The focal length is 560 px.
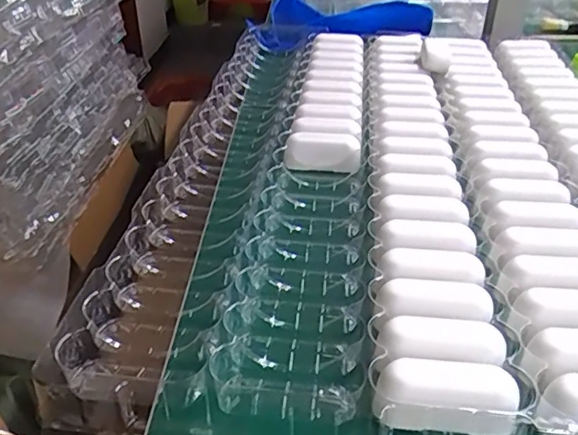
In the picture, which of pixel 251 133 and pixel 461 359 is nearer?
pixel 461 359

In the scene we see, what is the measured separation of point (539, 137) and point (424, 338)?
27.0 cm

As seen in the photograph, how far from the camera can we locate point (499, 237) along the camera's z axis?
35.0cm

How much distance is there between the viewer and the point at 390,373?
25.5cm

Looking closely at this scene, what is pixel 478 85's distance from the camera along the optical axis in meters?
0.563

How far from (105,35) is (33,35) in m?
0.301

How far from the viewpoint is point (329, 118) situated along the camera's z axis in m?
0.487

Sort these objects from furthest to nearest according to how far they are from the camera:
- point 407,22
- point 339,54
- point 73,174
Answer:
point 73,174 > point 407,22 > point 339,54

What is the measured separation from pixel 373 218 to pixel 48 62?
0.710 metres

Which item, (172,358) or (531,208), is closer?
(172,358)

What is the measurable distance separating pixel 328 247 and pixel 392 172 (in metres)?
0.078

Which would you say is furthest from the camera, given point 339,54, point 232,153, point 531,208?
point 339,54

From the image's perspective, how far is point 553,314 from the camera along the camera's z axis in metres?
0.288

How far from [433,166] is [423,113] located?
0.107 meters

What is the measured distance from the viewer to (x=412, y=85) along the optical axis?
0.566m

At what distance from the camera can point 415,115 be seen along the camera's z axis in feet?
1.653

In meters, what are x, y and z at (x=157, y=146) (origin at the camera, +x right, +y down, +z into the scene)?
(-0.372, -0.200, 1.574)

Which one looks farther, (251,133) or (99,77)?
(99,77)

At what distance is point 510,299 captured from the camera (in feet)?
0.990

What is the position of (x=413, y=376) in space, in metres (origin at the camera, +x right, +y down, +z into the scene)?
(0.057, 0.072, 0.252)

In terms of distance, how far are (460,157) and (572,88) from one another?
177 millimetres

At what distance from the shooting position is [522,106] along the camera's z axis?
51.6 centimetres

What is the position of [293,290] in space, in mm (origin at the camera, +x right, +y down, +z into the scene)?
(3, 45, 342)
